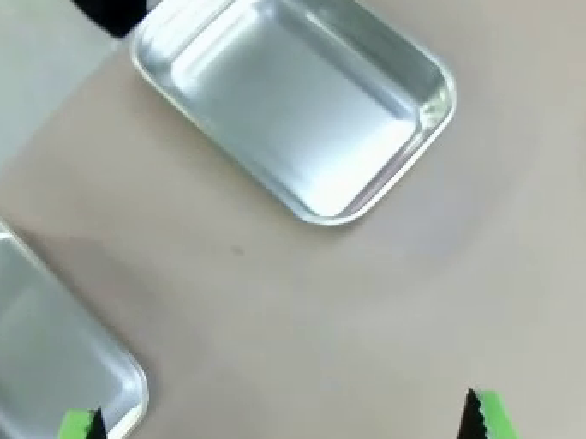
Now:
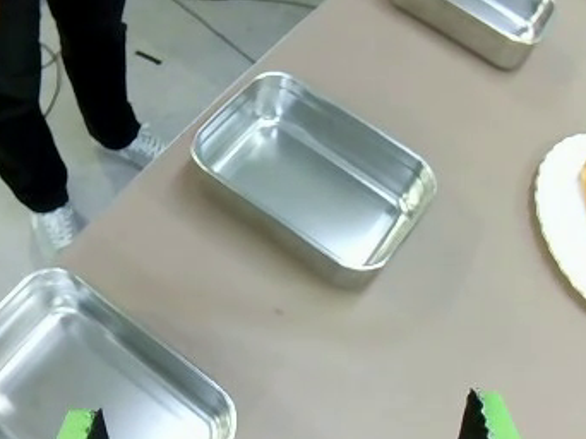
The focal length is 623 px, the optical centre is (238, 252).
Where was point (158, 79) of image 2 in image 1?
out of view
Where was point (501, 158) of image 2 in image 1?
[577, 57]
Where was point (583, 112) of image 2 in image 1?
out of view
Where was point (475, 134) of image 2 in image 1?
[547, 20]
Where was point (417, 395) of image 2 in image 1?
[395, 372]
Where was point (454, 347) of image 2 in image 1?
[458, 316]
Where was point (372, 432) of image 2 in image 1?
[329, 411]
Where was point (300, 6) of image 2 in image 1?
out of view
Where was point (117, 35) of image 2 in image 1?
out of view
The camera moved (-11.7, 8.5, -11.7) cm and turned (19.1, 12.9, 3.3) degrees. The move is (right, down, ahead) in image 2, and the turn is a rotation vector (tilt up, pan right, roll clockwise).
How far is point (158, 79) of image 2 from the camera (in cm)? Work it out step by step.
In image 1: out of view, so can't triangulate
Depth by eye ~ 175.6 cm
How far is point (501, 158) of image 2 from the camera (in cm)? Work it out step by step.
In image 1: (577, 57)
Lens distortion: too large to triangulate
Depth by eye ~ 58.1 cm
